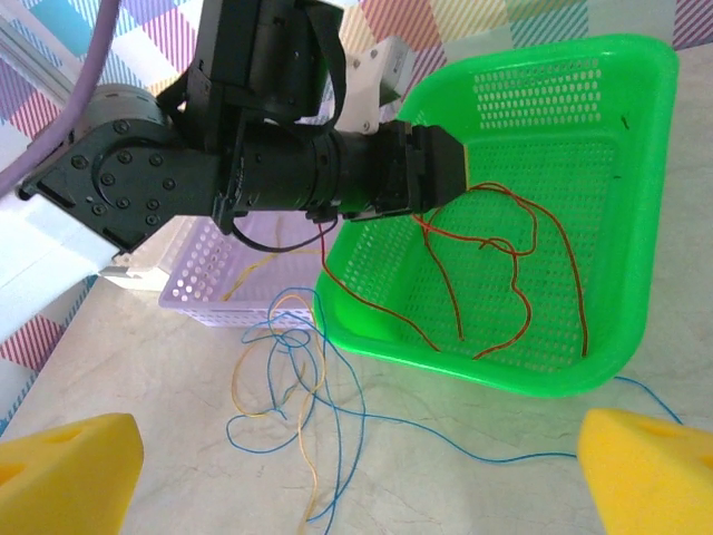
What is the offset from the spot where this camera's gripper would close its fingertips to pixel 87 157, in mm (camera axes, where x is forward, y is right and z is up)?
(102, -120, 85)

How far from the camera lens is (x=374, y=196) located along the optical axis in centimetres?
30.2

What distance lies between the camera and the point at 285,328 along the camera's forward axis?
538 mm

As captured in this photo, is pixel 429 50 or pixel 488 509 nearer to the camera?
pixel 488 509

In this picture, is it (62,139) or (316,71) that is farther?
(316,71)

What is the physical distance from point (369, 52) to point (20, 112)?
0.759 meters

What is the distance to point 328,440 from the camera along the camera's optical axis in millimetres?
433

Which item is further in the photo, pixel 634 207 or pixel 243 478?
pixel 243 478

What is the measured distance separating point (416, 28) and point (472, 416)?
1.626ft

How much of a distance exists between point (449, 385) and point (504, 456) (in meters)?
0.077

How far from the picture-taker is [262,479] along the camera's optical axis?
1.448 feet

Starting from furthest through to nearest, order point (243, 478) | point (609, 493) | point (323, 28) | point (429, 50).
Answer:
point (429, 50)
point (243, 478)
point (323, 28)
point (609, 493)

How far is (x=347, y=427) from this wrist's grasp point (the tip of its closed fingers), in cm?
36.1

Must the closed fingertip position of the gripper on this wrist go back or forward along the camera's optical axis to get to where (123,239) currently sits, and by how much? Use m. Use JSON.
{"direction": "forward", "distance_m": 0.130}

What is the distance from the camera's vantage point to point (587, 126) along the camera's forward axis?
48.8 centimetres

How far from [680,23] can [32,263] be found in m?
0.678

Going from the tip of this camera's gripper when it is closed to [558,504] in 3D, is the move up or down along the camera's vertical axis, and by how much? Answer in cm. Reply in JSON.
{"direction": "down", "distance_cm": 14.0}

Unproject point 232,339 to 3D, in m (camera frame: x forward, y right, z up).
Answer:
(0.571, -0.155, -0.092)

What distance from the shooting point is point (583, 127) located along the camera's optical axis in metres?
0.491

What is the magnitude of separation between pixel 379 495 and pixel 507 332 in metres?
0.187

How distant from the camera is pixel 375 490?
386 millimetres

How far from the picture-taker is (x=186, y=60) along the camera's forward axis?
71.6 centimetres

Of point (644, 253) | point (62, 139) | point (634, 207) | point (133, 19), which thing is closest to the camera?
point (62, 139)

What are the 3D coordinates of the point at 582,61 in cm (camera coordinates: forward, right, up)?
(44.7, 23.8, 21.4)

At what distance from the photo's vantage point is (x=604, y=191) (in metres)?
0.443

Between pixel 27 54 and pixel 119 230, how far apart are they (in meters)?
0.793

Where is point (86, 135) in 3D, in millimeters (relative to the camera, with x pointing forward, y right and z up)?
(191, -117, 59)
